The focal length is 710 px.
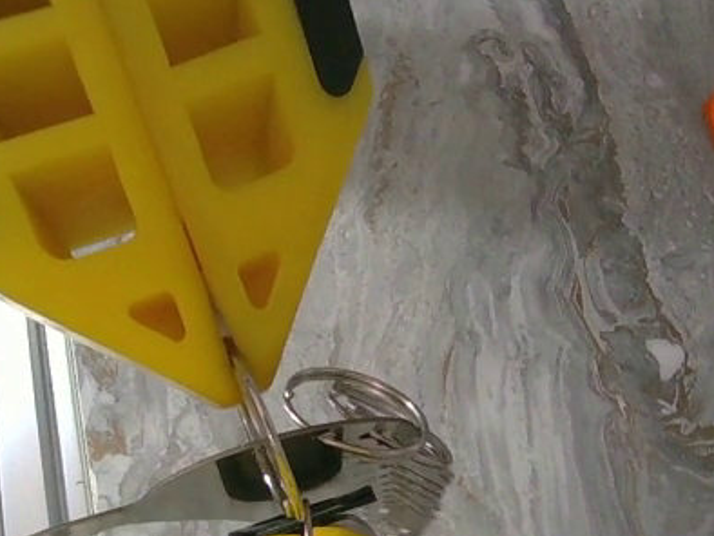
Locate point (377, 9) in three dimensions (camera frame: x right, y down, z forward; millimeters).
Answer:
(12, -163, 457)

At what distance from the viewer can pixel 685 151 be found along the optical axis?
0.429m

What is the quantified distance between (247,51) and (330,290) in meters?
0.297

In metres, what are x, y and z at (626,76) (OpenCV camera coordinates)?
(0.163, -0.116, 0.449)

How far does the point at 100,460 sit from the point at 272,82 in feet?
0.948

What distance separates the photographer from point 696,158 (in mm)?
427

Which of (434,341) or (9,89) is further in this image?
(434,341)

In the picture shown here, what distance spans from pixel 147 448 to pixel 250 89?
0.927 feet

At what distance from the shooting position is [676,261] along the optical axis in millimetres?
395

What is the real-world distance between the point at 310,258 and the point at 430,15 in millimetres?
412

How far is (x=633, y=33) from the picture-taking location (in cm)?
46.6

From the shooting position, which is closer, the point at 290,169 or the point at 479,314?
the point at 290,169

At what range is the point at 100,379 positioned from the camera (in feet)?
1.104

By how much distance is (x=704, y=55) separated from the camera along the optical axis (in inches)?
18.21

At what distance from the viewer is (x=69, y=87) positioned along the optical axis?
0.243ft

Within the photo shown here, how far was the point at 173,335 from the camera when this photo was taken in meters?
0.078

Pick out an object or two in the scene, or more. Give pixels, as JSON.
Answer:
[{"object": "key", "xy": [194, 491]}, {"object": "thin pale silvery metal keyring", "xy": [354, 408]}]

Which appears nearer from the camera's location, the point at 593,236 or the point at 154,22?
the point at 154,22
